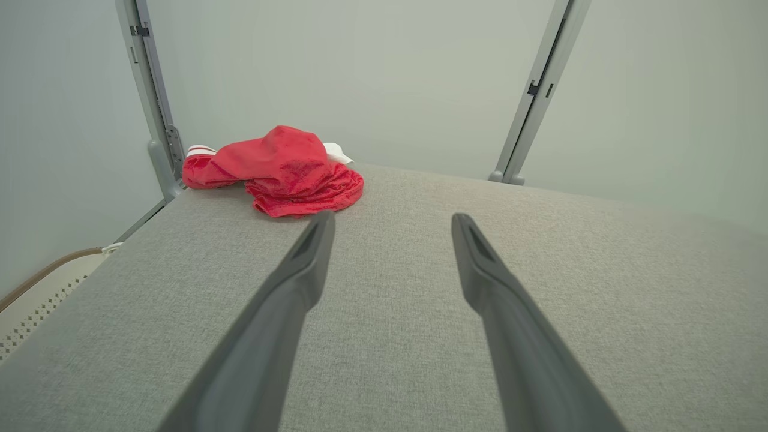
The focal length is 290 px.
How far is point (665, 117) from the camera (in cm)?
75.2
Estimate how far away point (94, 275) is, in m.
0.278
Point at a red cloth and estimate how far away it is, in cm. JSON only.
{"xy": [300, 183], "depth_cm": 34.3}
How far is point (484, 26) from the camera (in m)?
0.680
